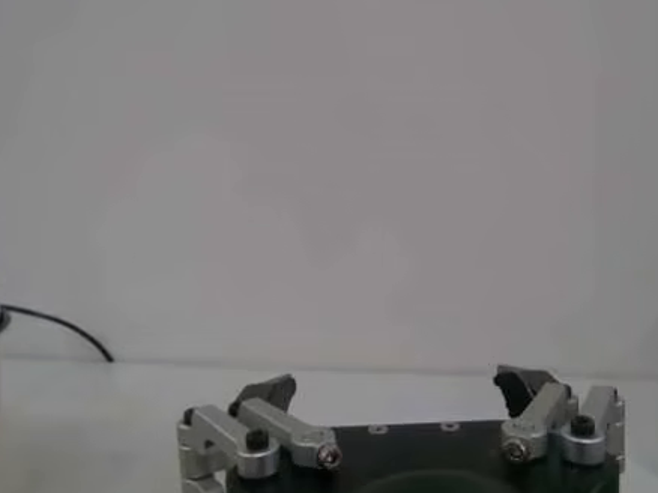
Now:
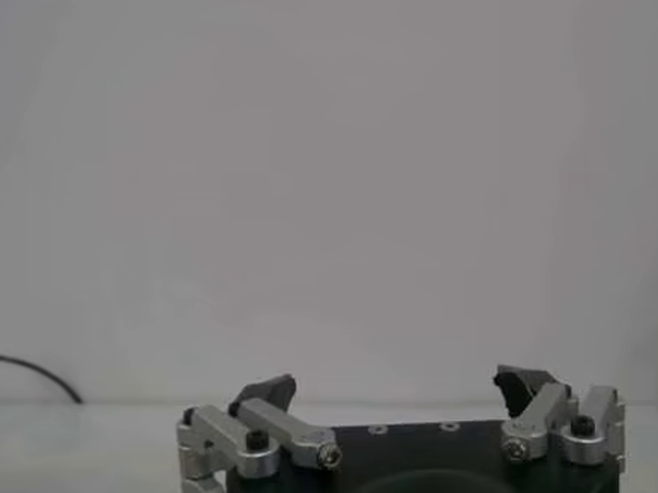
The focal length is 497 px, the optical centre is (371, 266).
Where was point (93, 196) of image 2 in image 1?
[126, 158]
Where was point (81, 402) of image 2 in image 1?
[112, 360]
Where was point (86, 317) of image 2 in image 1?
[118, 278]
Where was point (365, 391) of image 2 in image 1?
[388, 356]
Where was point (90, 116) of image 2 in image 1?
[124, 78]
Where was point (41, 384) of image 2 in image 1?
[75, 341]
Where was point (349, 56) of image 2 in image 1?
[379, 16]
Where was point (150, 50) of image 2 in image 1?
[183, 11]
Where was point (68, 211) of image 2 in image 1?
[101, 172]
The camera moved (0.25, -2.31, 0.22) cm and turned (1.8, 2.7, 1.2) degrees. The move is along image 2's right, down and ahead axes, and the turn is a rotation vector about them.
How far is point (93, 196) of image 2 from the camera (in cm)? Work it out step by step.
Same point in image 1: (126, 158)
Lens distortion: small
Without the rotation = (126, 158) rotated by (-1.8, -2.7, -1.2) degrees = (96, 177)
Shift in y = 177 - 196 = -19 px
Pixels from centre = 177 - 266 = -89 px
Depth = (focal length · move down - pixels from centre · move ahead) / shift = (497 · (-2.31) - (-89) · 0.22) / (-19) = (-1148.07 - (-19.58)) / (-19) = -1128.49 / (-19) = 59.4 cm
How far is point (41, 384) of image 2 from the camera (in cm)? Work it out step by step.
Same point in image 1: (75, 341)
Lens distortion: small
Without the rotation = (75, 341) rotated by (-1.8, -2.7, -1.2) degrees = (42, 366)
Shift in y = 366 - 384 = -18 px
Pixels from centre = 366 - 266 = 100 px
Depth = (focal length · move down - pixels from centre · move ahead) / shift = (497 · (-2.31) - 100 · 0.22) / (-18) = (-1148.07 - 22) / (-18) = -1170.07 / (-18) = 65.0 cm
